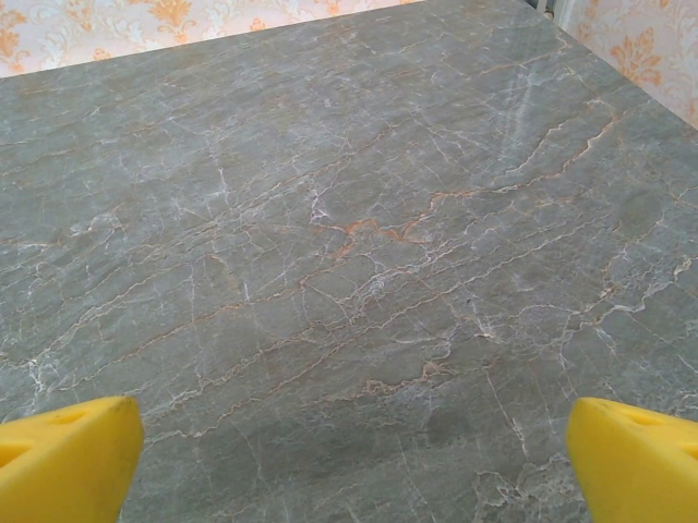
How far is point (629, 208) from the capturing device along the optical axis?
213mm

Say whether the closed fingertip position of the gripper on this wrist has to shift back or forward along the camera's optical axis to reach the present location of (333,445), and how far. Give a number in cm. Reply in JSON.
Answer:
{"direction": "forward", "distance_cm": 5.8}

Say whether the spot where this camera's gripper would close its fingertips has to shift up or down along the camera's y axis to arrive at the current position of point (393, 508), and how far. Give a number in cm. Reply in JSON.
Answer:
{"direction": "down", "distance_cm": 4.6}

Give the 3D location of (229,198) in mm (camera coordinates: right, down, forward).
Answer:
(-69, -33, 239)

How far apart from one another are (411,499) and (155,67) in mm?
367

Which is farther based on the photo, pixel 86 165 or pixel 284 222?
pixel 86 165

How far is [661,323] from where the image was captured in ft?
0.564

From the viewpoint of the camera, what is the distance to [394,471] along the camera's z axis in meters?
0.144

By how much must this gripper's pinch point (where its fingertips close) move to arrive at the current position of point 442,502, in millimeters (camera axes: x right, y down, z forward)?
(28, 44, 44)

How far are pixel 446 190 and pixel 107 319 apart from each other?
0.179 m

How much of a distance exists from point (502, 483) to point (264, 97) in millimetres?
276

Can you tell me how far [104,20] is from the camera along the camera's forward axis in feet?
1.189

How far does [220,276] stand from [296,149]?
3.95 inches

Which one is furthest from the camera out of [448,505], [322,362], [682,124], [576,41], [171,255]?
[576,41]

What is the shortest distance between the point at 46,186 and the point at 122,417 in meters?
0.234

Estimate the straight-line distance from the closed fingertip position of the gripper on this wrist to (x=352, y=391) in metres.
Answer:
0.072

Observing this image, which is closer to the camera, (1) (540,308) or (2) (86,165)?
(1) (540,308)

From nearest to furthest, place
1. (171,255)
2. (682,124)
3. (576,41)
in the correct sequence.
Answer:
(171,255) → (682,124) → (576,41)

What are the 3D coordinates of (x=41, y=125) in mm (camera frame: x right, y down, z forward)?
(-224, -95, 304)

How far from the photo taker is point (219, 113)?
296 mm

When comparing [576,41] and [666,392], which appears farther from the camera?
[576,41]

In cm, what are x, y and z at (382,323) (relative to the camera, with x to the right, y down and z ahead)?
(1.2, 2.8, 18.1)

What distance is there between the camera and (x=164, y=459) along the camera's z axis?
0.152 meters

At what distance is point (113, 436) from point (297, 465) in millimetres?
78

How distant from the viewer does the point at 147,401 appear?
16.7 cm

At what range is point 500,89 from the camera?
0.950ft

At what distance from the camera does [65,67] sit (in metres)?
0.363
